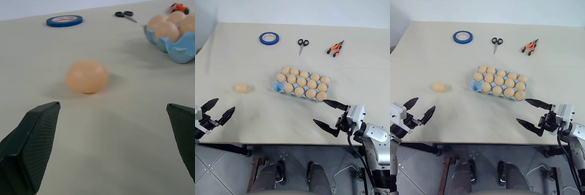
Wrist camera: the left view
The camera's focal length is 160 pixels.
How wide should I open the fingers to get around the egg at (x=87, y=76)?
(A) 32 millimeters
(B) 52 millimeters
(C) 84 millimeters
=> B
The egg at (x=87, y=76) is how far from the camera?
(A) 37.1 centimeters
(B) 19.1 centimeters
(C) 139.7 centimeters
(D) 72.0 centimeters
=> B
